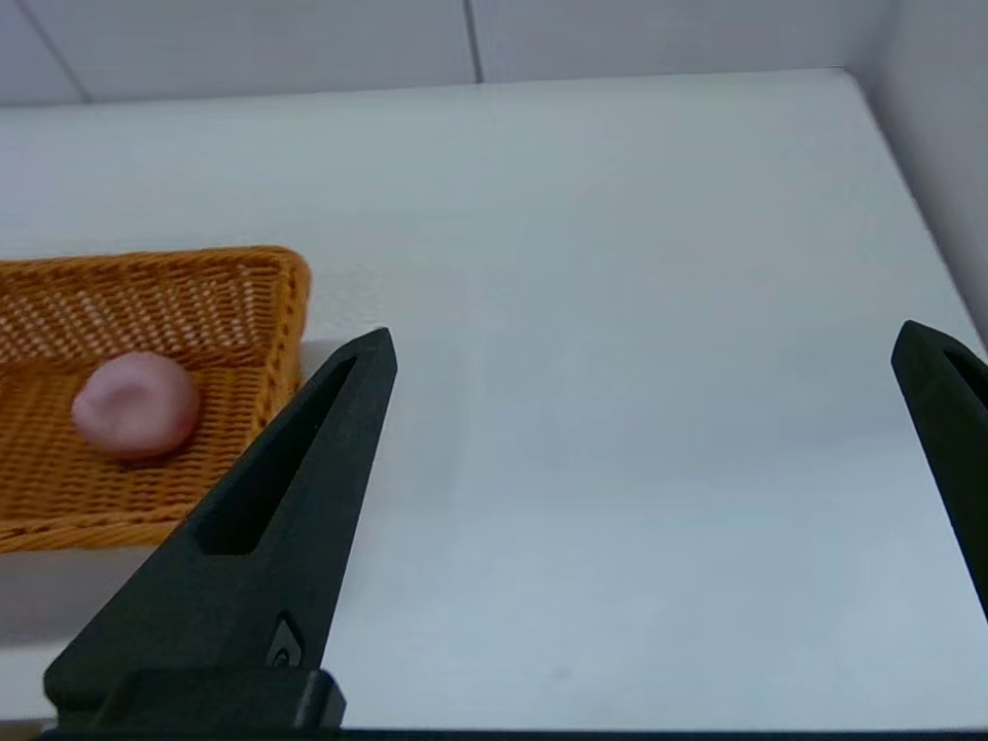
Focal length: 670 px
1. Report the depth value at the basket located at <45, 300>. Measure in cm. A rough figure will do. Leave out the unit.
44
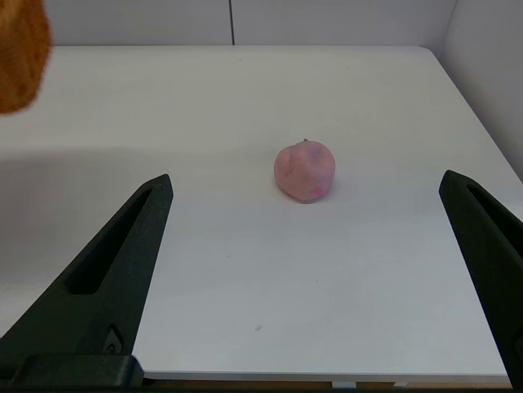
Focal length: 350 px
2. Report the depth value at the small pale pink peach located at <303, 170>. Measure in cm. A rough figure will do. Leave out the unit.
36
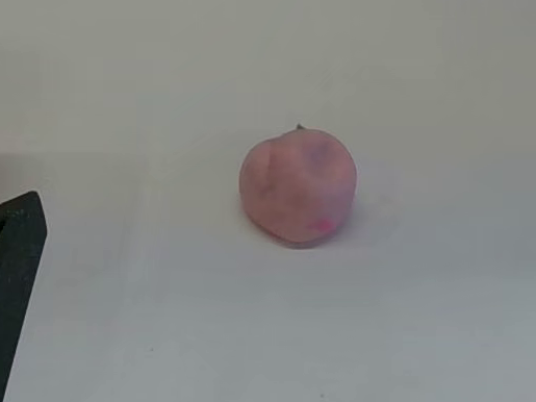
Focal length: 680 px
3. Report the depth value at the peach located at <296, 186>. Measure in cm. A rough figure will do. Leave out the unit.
36
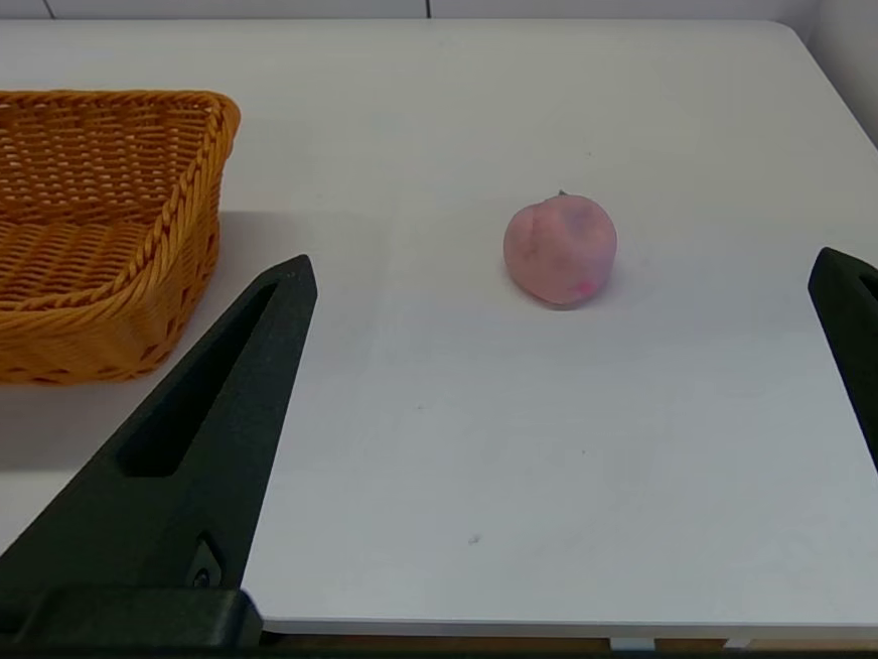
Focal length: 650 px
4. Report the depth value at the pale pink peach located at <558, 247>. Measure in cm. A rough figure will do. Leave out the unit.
36
